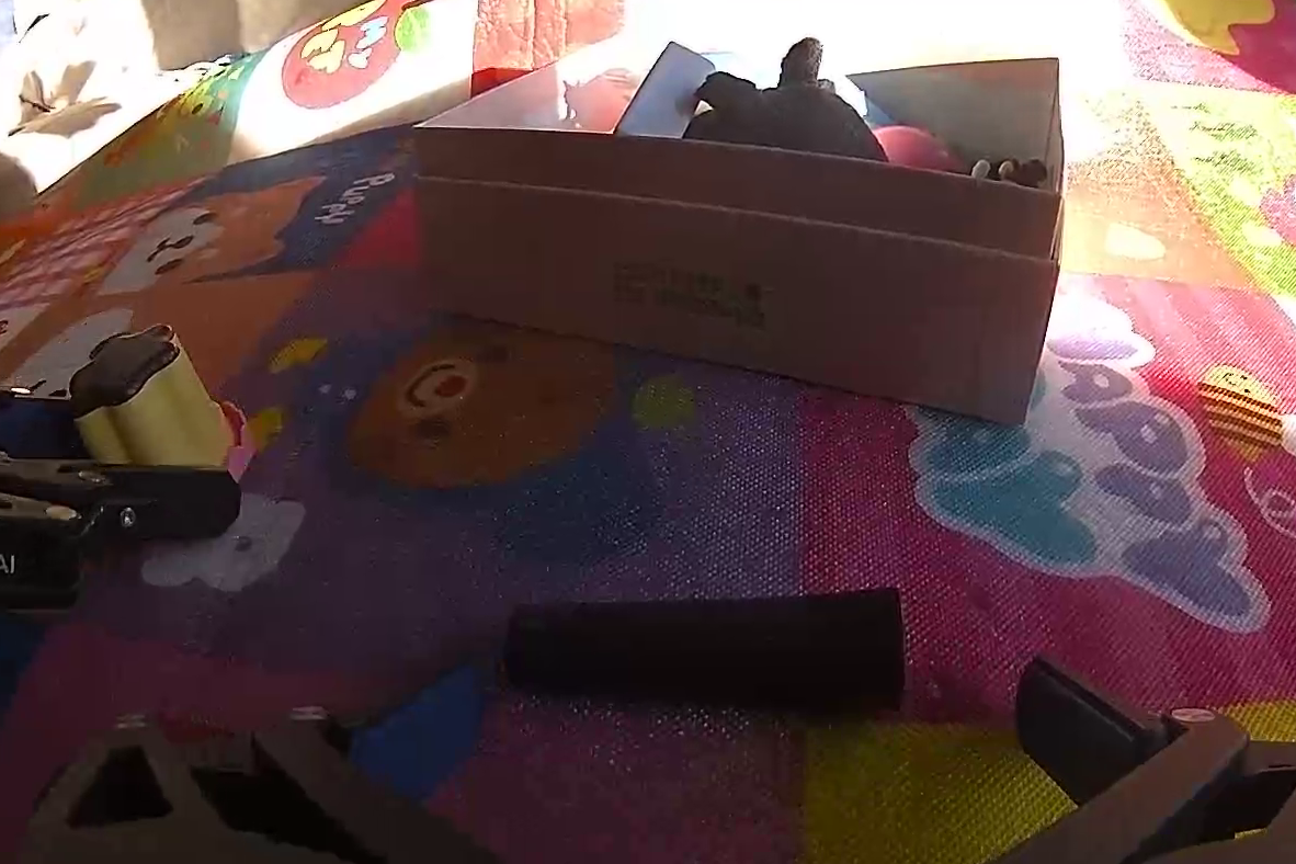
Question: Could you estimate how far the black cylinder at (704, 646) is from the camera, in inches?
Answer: About 5.9 inches.

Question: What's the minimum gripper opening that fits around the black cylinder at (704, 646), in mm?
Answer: About 21 millimeters.

